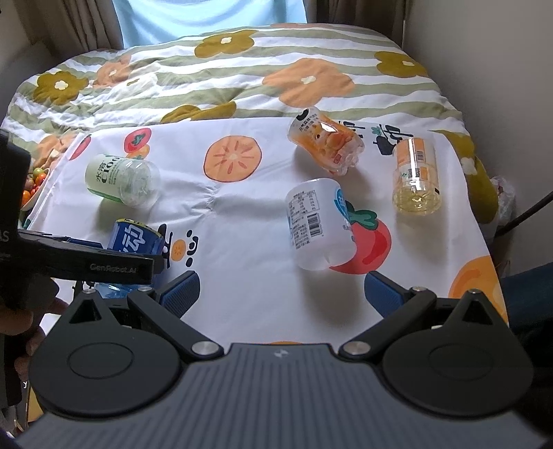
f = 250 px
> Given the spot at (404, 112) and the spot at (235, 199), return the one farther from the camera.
The spot at (404, 112).
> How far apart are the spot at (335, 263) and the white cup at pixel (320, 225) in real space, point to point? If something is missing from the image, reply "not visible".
0.050 metres.
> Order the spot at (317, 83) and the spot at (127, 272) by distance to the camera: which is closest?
The spot at (127, 272).
